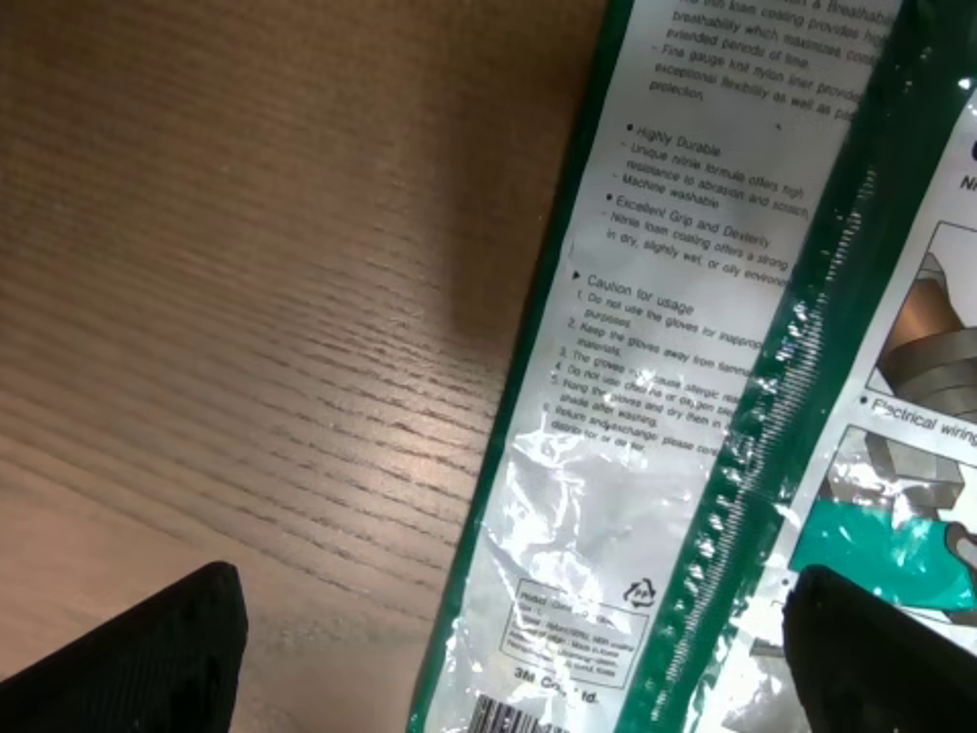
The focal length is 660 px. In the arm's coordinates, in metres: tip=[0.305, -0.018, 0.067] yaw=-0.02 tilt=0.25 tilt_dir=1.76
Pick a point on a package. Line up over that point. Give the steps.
Package: at (841, 306)
Where the gripper would land: (521, 449)
Offset right in the image ≈ 0.069 m
Offset up in the image ≈ 0.036 m
Image right, in the arm's axes = (cos(yaw), sin(yaw)) = (cos(-0.02), sin(-0.02)) = (1.000, -0.020)
Image up, in the arm's axes = (-sin(yaw), cos(yaw)) = (0.020, 1.000)
Move = offset right × image right + offset up × image up = 0.069 × (1.000, -0.020) + 0.036 × (0.020, 1.000) = (0.070, 0.035) m
Goal = tip + move = (0.305, -0.018) + (0.070, 0.035) = (0.375, 0.017) m
Distance to move = √(0.070² + 0.035²) = 0.078 m
Lined up already (within 0.02 m)? 0.078 ≥ 0.02, so no
